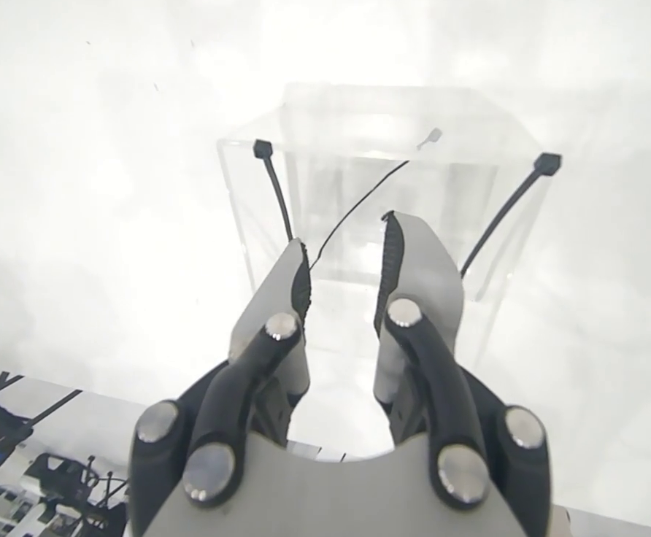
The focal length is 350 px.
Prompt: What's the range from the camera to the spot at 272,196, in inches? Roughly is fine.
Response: ~6 in.

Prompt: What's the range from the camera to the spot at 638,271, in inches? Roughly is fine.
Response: ~5 in.

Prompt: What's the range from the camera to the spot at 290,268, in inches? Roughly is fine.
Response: ~4 in.

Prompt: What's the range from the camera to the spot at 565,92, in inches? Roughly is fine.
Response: ~4 in.

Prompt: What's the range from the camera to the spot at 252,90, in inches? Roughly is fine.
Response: ~5 in.

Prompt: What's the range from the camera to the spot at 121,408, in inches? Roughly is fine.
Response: ~99 in.

